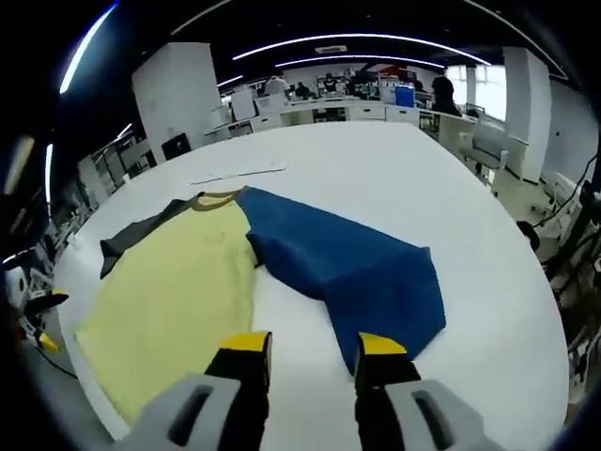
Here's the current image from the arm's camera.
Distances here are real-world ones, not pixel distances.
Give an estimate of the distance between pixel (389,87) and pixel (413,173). 98.3 inches
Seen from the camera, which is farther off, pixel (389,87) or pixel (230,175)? pixel (389,87)
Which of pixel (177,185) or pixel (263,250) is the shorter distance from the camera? pixel (263,250)
